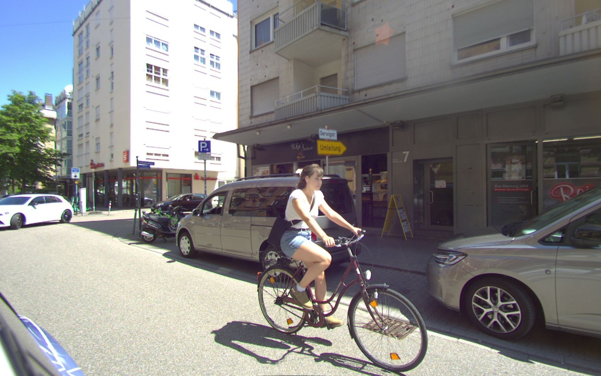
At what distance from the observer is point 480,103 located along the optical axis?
783 cm

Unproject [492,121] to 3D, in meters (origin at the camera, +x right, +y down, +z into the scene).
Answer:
(4.96, -1.60, 7.88)

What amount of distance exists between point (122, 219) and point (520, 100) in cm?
1879

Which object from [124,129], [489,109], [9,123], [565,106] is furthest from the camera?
[9,123]

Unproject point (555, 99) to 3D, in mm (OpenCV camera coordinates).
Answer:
(5841, -1912, 7034)

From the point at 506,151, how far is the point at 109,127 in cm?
2794

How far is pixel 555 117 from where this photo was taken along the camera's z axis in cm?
707

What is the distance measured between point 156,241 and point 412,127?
26.9 feet

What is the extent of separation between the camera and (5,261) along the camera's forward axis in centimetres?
674

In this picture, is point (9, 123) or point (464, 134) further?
point (9, 123)

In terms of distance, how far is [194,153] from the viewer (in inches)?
1040

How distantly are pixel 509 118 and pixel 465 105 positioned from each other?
3.39 feet

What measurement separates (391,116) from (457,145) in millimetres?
1913

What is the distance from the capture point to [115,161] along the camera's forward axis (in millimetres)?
24937

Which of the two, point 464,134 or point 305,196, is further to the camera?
point 464,134

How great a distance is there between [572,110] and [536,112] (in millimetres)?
635

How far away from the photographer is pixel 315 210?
3.33 meters

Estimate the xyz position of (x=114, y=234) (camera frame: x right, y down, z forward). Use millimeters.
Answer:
(-6787, 1720, 11662)

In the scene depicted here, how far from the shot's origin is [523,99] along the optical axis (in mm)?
7412

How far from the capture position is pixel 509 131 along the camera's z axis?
7619 millimetres

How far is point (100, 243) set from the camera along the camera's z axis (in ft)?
31.4

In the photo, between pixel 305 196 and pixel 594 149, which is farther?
pixel 594 149

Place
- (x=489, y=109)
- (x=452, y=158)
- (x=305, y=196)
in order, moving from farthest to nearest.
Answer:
(x=452, y=158) → (x=489, y=109) → (x=305, y=196)
